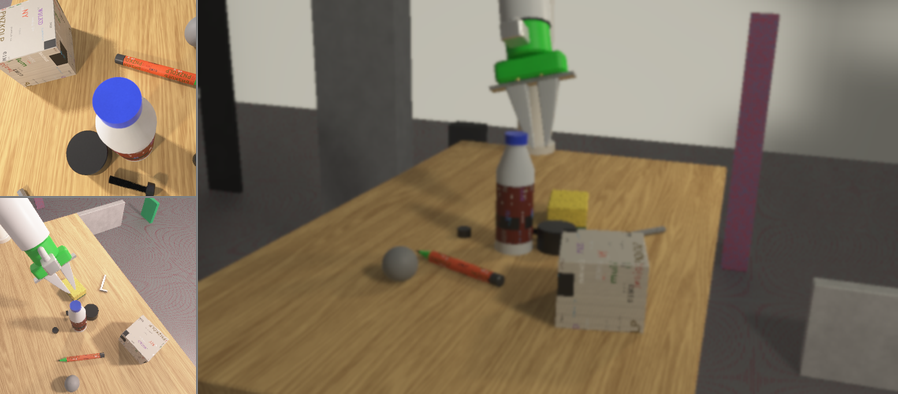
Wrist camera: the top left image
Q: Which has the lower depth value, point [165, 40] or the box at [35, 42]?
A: The box at [35, 42].
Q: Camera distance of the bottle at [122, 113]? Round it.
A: 11 cm.
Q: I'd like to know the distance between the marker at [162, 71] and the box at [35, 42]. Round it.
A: 18 cm.
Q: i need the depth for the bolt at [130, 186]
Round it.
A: 23 cm.
